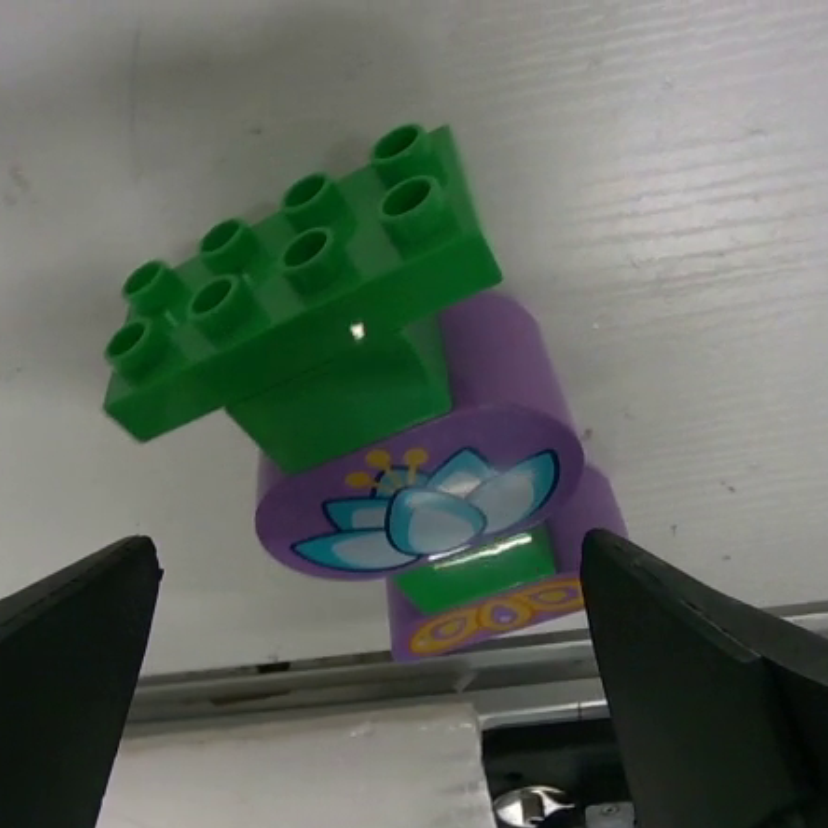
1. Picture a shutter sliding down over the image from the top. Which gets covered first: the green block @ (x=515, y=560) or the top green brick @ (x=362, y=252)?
the top green brick
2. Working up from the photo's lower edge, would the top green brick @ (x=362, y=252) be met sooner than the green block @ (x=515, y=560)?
no
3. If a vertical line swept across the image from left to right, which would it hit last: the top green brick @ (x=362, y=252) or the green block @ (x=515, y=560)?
the green block
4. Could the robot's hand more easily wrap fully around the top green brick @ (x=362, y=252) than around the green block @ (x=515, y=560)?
no
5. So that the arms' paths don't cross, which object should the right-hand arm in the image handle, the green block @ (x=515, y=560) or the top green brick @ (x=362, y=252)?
the green block
